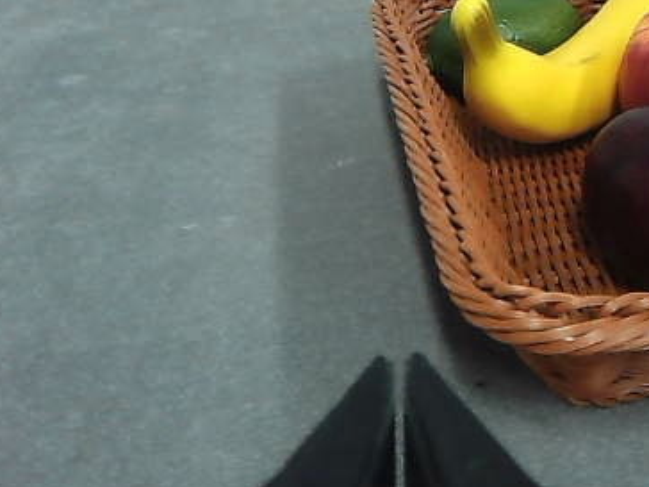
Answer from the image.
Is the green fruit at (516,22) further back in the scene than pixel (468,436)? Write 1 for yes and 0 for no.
1

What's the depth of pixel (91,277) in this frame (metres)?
Approx. 0.354 metres.

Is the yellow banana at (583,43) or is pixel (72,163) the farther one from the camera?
Pixel (72,163).

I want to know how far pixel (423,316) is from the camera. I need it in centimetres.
Approx. 30.6 centimetres.

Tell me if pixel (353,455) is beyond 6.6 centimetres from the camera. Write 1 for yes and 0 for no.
1

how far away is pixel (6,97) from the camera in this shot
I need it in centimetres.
Approx. 51.6 centimetres.

